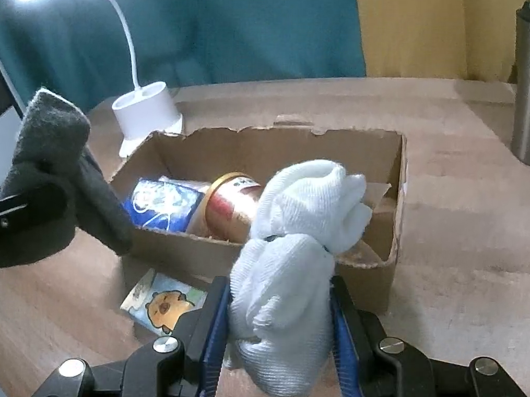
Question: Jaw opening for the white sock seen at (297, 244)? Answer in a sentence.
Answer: My estimate is 35 mm.

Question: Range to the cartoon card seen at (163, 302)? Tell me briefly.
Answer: Maybe 218 mm.

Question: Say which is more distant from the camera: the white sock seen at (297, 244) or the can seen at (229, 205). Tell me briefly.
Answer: The can, I'd say.

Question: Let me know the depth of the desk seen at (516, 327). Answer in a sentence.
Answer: The desk seen at (516, 327) sits about 163 mm away.

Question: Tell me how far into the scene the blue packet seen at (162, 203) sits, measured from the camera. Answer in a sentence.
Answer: It's roughly 261 mm from the lens.

